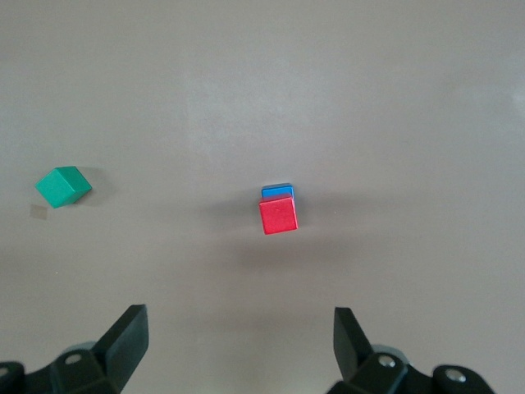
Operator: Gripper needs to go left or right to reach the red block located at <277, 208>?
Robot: Right.
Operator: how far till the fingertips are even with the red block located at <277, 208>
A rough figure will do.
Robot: 0.30m.
